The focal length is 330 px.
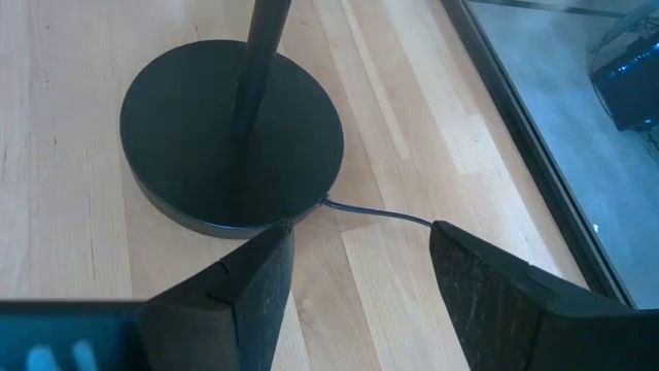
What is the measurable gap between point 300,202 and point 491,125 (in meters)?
0.262

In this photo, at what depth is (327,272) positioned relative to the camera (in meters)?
0.240

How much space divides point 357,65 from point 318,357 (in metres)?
0.265

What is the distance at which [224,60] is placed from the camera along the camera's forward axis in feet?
0.824

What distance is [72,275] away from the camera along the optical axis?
18.9 cm

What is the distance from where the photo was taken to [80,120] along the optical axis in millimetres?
225

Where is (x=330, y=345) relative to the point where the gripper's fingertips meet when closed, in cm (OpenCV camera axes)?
(-1.1, 8.7, 11.1)

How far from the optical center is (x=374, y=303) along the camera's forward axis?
0.797 feet

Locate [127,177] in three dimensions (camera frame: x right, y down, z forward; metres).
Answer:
(-0.135, -0.005, 0.220)

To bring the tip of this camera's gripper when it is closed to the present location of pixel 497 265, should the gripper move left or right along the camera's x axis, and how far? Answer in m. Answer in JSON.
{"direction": "right", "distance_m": 0.026}

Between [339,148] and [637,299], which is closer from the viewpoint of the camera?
[339,148]

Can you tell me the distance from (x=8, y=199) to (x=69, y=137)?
0.049 meters

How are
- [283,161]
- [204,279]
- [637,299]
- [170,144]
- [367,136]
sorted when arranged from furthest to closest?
1. [637,299]
2. [367,136]
3. [283,161]
4. [170,144]
5. [204,279]

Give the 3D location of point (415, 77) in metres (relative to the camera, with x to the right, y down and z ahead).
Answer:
(0.091, -0.116, 0.362)

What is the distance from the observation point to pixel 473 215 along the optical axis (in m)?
0.311

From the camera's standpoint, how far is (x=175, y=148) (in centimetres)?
21.2

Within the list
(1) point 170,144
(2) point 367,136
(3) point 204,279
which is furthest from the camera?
(2) point 367,136

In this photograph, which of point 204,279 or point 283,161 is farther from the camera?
point 283,161

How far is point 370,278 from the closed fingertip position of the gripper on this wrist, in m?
0.151

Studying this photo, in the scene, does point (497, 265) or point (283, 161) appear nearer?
point (497, 265)

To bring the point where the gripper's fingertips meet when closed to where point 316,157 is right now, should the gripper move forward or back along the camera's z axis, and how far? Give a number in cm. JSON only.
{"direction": "forward", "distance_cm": 13.6}

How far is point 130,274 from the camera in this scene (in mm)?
198

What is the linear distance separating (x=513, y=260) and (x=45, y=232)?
238 millimetres

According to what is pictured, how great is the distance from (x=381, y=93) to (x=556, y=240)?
0.754ft

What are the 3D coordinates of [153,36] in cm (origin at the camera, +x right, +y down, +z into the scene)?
(-14.5, -12.1, 27.2)

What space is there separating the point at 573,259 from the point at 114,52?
1.477ft

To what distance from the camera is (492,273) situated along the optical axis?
0.071m
